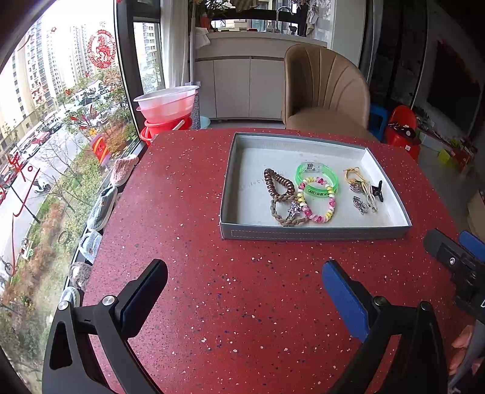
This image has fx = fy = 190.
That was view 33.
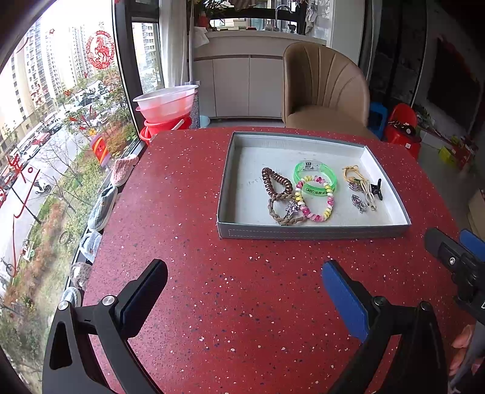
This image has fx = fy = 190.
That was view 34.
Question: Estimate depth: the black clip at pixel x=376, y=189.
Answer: about 26.9 cm

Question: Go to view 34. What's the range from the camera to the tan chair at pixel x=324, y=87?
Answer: about 84.2 cm

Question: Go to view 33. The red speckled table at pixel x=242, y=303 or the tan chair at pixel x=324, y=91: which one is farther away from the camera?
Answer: the tan chair

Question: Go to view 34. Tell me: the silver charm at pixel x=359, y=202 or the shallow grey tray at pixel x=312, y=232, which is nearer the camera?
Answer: the shallow grey tray

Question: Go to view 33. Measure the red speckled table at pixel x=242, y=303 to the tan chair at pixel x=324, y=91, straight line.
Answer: about 112.5 cm

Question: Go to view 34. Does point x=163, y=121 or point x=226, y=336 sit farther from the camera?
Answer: point x=163, y=121

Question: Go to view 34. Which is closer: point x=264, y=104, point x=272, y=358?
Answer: point x=272, y=358

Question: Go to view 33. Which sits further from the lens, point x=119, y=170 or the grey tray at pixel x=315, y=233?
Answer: point x=119, y=170

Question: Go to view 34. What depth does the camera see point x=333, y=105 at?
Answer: about 89.0 cm

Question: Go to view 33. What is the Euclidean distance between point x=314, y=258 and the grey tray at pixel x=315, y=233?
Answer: about 3.3 cm

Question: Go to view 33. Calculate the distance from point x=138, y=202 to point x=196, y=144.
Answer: about 18.3 cm

